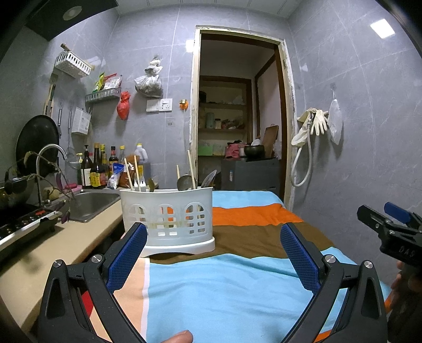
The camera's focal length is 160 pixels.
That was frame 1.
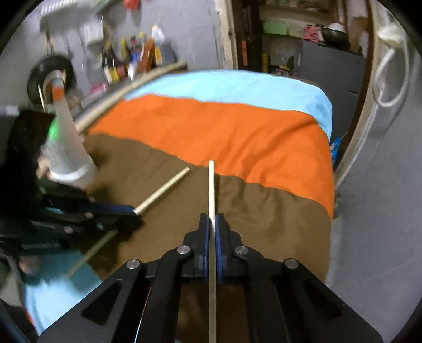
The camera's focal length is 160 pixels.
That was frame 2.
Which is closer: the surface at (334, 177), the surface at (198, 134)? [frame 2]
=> the surface at (198, 134)
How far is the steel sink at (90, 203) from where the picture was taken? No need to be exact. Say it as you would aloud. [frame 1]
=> seven hundred five millimetres
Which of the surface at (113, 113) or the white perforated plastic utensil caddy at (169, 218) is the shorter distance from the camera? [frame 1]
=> the white perforated plastic utensil caddy at (169, 218)
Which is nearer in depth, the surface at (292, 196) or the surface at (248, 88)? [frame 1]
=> the surface at (292, 196)
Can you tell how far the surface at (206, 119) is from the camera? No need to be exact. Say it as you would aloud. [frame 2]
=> two hundred forty-seven millimetres
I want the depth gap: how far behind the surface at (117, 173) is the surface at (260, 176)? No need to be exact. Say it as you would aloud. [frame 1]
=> six hundred thirty-five millimetres
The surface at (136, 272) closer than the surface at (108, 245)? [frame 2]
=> yes
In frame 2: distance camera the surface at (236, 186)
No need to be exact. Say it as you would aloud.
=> one hundred fifty-nine millimetres
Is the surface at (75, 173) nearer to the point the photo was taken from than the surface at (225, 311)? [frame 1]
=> no
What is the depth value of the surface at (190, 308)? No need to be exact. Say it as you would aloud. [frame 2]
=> ninety-two millimetres
